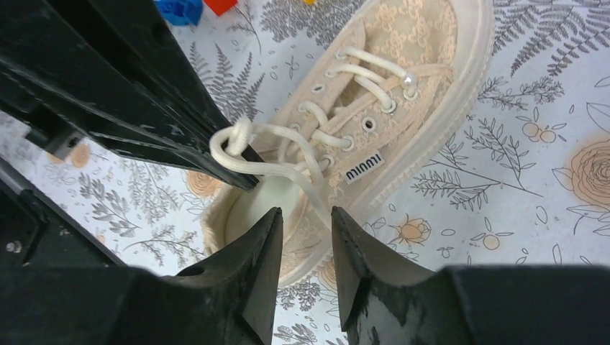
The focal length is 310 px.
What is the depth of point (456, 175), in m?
0.210
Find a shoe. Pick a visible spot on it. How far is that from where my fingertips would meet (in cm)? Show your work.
Where the fingertips would meet: pixel (306, 214), depth ≈ 14.9 cm
Shoe: pixel (380, 103), depth ≈ 17.7 cm
Ahead = object depth - fingertip depth = 17.7 - 14.9 = 2.8 cm
Right of the fingertips ≈ 4.2 cm
Down from the fingertips ≈ -5.9 cm
Straight-line distance = √(ahead² + right² + down²) = √(2.8² + 4.2² + (-5.9)²) = 7.8 cm
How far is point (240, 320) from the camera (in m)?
0.063
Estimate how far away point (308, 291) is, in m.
0.232
